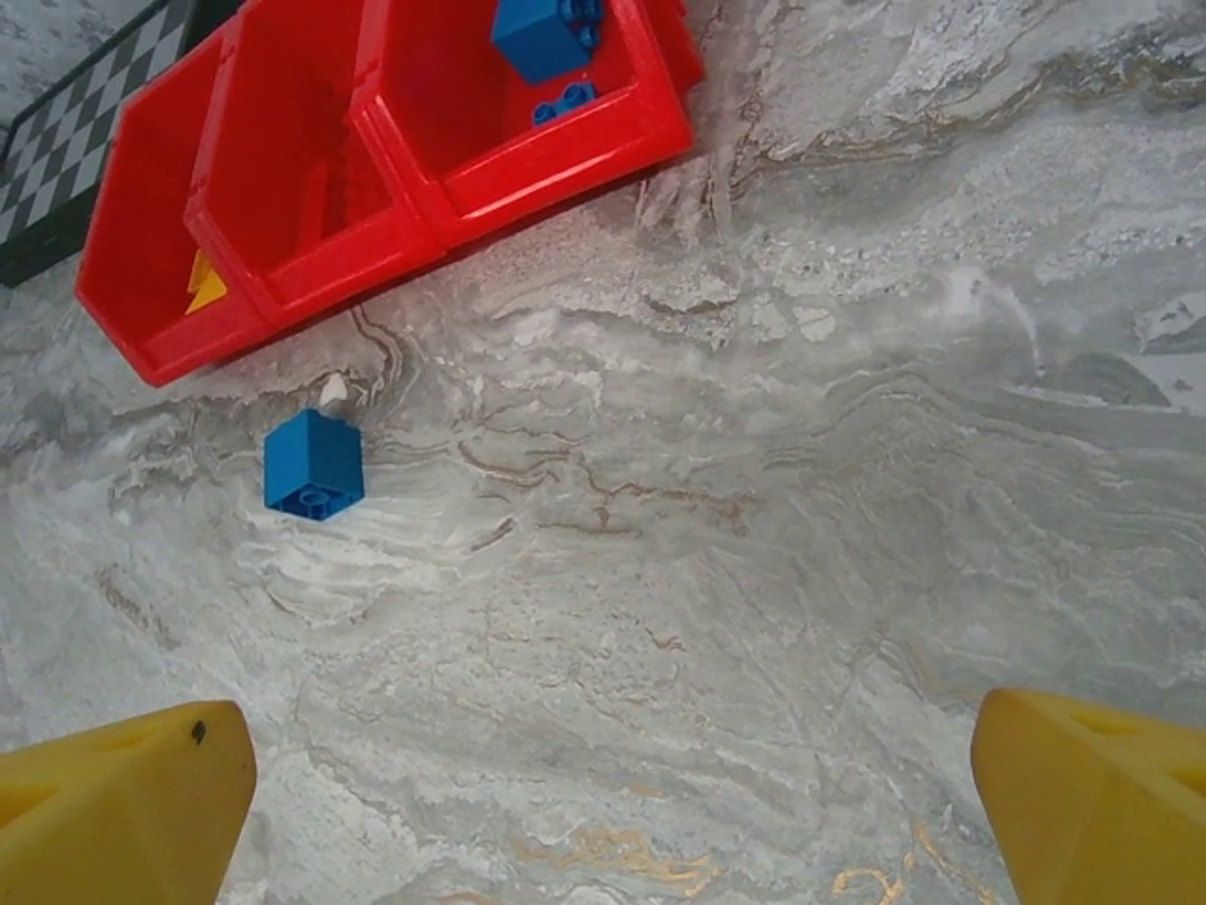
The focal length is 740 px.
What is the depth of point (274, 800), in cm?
32.3
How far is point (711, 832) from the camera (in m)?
0.220
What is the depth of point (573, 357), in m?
0.305
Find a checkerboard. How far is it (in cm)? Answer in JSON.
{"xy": [51, 161], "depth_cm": 64.5}
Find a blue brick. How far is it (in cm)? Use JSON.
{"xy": [311, 453], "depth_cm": 33.1}
